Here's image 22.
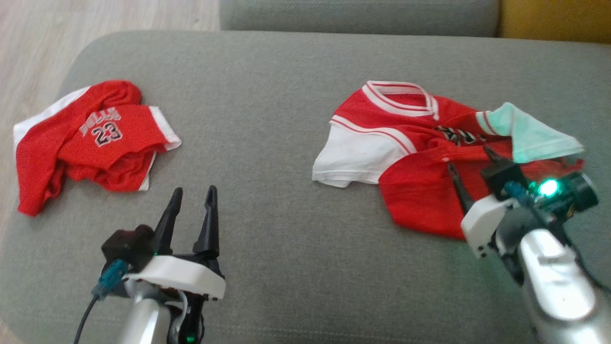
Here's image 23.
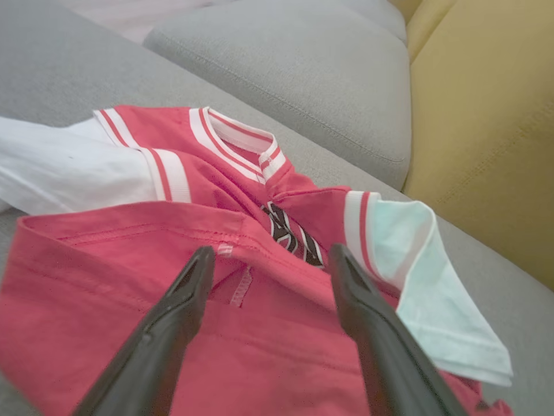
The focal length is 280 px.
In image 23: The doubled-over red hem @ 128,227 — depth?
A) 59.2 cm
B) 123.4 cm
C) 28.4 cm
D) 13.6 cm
D
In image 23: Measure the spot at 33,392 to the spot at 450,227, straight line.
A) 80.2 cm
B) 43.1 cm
B
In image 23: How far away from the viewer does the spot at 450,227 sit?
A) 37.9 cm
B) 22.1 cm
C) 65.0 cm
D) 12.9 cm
A
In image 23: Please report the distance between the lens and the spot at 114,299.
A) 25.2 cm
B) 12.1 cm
B
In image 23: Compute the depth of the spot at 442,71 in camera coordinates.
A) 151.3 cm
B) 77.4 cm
B
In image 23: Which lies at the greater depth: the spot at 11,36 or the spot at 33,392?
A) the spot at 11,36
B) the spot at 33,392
A
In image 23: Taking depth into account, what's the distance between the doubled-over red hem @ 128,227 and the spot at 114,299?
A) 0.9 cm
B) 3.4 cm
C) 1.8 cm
B
